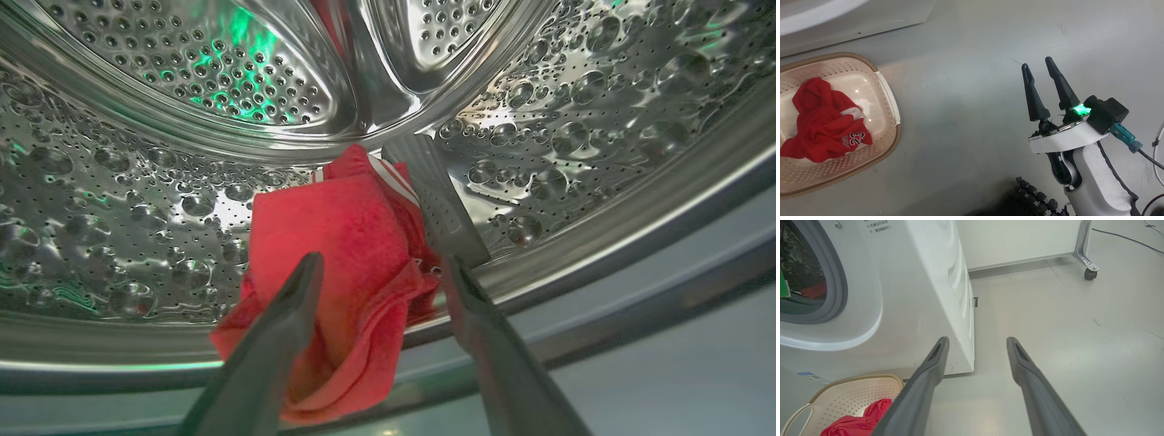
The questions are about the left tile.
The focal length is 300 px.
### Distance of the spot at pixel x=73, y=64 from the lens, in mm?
~236 mm

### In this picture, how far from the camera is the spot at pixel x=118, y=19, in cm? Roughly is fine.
~22 cm

